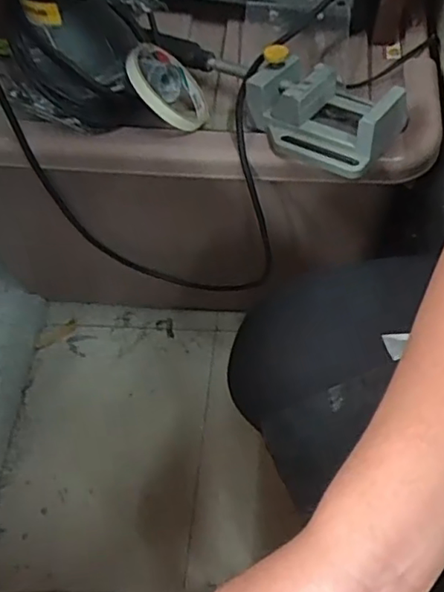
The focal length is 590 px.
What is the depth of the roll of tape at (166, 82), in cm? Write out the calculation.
Edge pixels: (130, 51), (204, 125)
Physical size ≈ 9.9 cm
Size in pixels = sqrt((204 - 130)^2 + (125 - 51)^2) = 105 px
Depth = focal length * physical size / size in pixels = 590 * 9.9 / 105 = 55.6 cm
